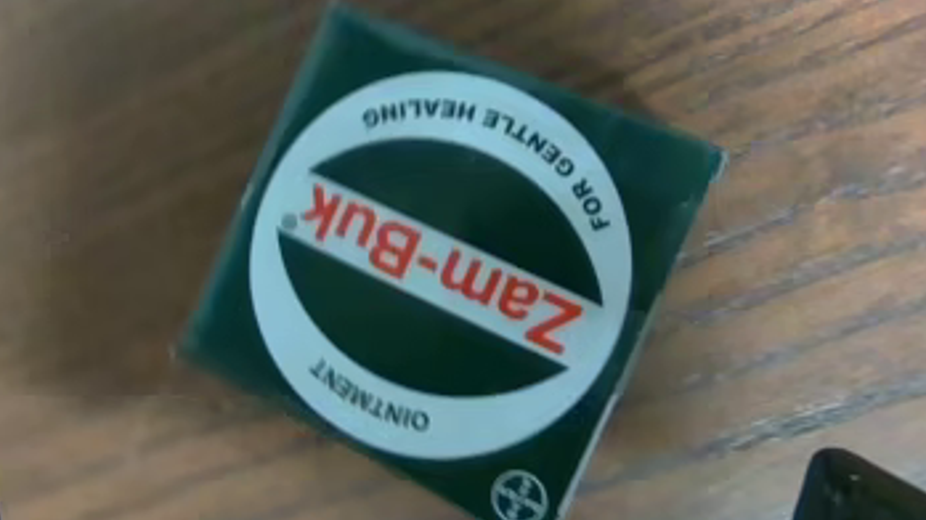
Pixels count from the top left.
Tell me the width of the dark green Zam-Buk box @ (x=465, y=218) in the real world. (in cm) 6.1
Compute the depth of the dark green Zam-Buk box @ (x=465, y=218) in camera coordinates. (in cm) 12.4
